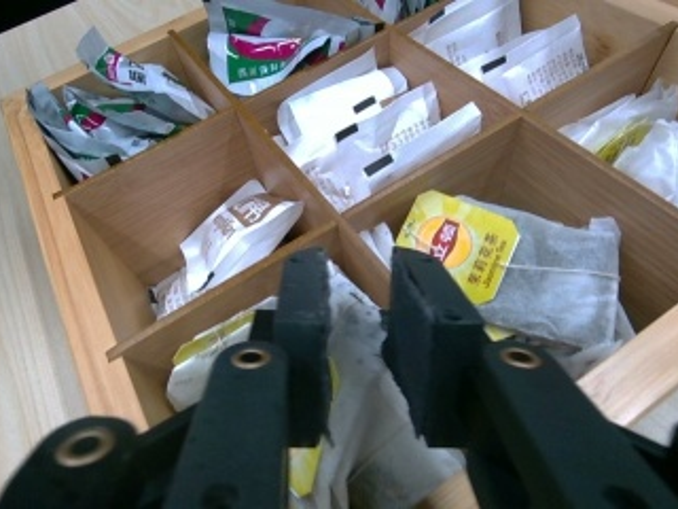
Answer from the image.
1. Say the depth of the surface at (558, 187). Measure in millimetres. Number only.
147
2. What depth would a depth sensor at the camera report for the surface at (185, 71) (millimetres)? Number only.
206
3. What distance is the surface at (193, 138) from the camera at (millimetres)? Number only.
165
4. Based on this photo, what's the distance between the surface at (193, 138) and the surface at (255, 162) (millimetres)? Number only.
29
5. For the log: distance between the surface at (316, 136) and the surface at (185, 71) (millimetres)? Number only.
82
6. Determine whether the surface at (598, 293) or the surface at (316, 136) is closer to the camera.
surface at (598, 293)
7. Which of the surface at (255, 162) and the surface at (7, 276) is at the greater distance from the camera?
surface at (7, 276)
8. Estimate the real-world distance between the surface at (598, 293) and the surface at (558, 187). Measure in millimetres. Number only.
36
